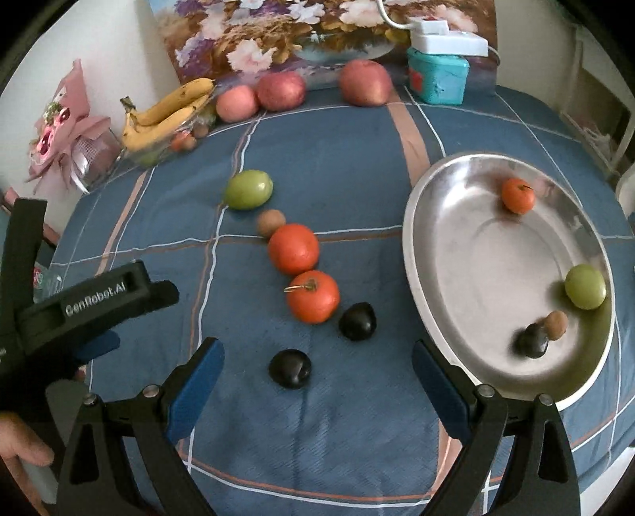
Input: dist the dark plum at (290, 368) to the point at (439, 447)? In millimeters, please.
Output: Approx. 118mm.
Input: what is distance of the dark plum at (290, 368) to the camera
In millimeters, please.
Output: Approx. 146mm.
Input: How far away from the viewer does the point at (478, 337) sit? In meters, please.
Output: Approx. 0.143m.
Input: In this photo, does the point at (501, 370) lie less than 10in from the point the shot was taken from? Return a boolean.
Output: True
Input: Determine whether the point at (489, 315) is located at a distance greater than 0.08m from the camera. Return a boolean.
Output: True
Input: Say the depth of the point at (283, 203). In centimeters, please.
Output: Approx. 22.6cm.
